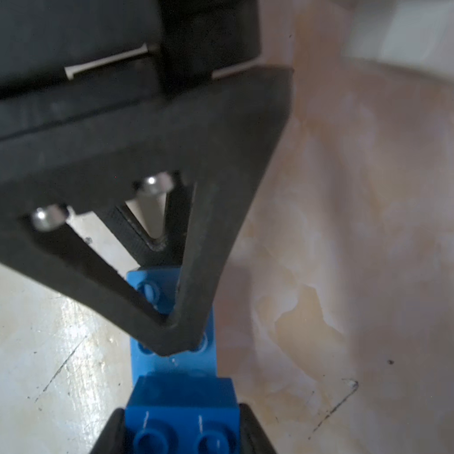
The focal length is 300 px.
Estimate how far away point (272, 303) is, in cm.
14.6
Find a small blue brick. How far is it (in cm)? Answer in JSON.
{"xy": [183, 413], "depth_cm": 7.7}
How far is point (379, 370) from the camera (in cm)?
14.5
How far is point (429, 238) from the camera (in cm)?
14.4
